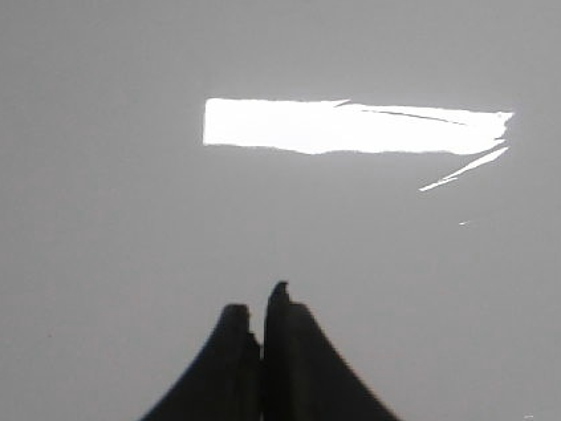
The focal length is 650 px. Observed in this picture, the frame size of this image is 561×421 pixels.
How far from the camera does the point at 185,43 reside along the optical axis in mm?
531

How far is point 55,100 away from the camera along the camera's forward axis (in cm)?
49.6

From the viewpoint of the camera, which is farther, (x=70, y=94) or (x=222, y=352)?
(x=70, y=94)

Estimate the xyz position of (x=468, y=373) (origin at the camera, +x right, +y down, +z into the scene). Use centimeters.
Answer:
(14.3, 12.4, 50.0)

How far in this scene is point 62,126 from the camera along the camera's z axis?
0.490 m

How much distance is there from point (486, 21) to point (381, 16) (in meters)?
0.100

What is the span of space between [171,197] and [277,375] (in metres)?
0.394

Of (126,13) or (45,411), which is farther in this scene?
(126,13)

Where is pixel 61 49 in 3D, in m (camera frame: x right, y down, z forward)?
(-0.172, -0.126, 0.510)

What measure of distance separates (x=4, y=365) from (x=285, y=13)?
0.352m

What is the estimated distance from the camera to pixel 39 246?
1.517 feet

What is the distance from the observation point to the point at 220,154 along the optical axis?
1.667 feet

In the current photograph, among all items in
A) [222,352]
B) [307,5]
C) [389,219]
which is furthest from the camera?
[307,5]

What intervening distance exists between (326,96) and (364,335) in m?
0.196

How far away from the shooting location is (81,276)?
1.514ft

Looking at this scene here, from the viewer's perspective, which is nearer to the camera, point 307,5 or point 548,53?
point 307,5

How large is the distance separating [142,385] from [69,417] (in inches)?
1.95

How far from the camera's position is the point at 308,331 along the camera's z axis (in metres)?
0.109

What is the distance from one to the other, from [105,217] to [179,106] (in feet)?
0.345

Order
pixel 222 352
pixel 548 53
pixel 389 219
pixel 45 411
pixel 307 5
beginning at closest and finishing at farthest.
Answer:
1. pixel 222 352
2. pixel 45 411
3. pixel 389 219
4. pixel 307 5
5. pixel 548 53

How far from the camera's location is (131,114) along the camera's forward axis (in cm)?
50.2

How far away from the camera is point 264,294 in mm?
489

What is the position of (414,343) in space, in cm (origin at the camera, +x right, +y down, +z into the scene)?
(10.2, 10.1, 49.9)
